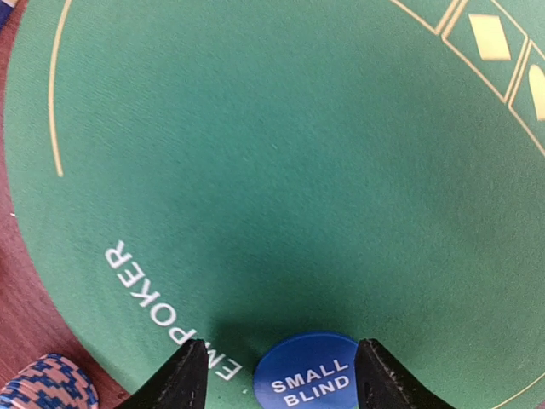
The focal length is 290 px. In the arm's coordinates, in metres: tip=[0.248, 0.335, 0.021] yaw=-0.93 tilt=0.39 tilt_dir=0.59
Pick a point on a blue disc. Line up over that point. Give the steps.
Blue disc: at (307, 372)
Where the gripper would land: (280, 346)
Offset right in the picture ≈ 0.010 m
Offset up in the picture ≈ -0.013 m
Picture right, in the arm's axes = (cos(yaw), sin(yaw)) = (cos(-0.93), sin(-0.93)) = (0.598, -0.802)
Picture up, in the arm's axes = (-sin(yaw), cos(yaw)) = (0.802, 0.598)
Move = offset right × picture right + offset up × picture up = 0.010 × (0.598, -0.802) + (-0.013) × (0.802, 0.598) = (-0.004, -0.016) m
New position = tip + move = (0.248, 0.335) + (-0.004, -0.016) = (0.244, 0.319) m
Distance to move = √((-0.004)² + (-0.016)²) = 0.016 m
Lined up already (within 0.02 m)? 0.016 < 0.02, so yes
